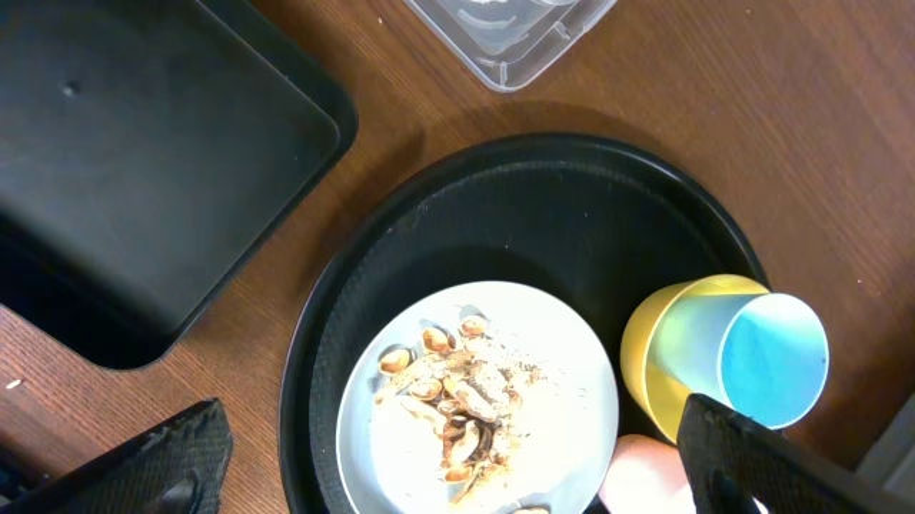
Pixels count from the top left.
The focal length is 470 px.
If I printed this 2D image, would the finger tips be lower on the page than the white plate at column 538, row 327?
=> Yes.
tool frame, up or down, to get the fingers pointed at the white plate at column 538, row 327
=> Down.
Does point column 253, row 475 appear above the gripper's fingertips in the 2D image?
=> No.
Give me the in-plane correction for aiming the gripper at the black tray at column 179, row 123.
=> Left: 16 cm, then up: 3 cm.
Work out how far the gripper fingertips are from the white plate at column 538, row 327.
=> Approx. 23 cm.
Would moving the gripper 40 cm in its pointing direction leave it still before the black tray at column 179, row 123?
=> No.
